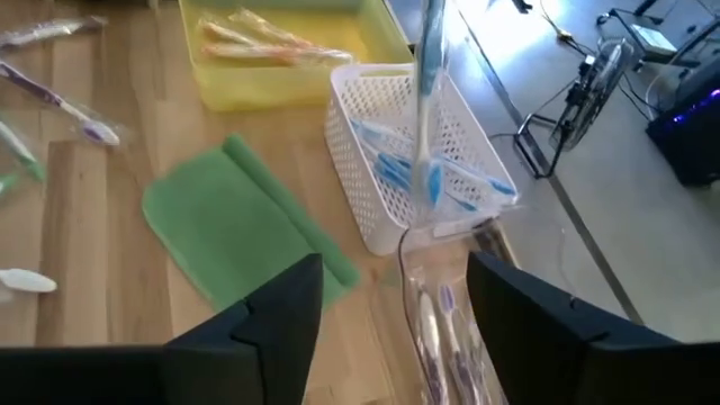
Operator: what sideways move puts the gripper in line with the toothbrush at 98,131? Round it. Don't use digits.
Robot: twenty-six centimetres to the left
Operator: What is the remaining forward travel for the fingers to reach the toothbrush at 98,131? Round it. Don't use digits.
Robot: twenty-five centimetres
